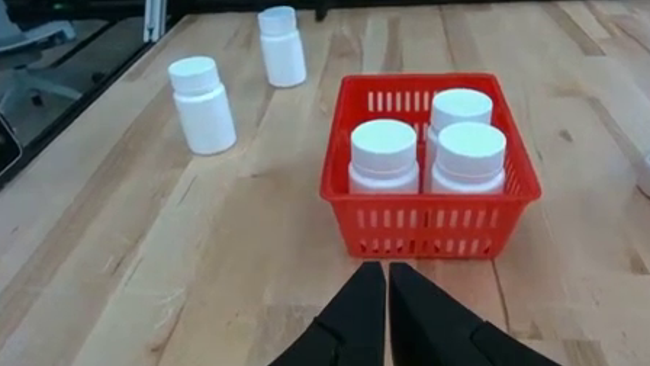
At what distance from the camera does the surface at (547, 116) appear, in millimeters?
403 mm
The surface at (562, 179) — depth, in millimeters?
330 mm
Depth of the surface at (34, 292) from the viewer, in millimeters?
285 mm
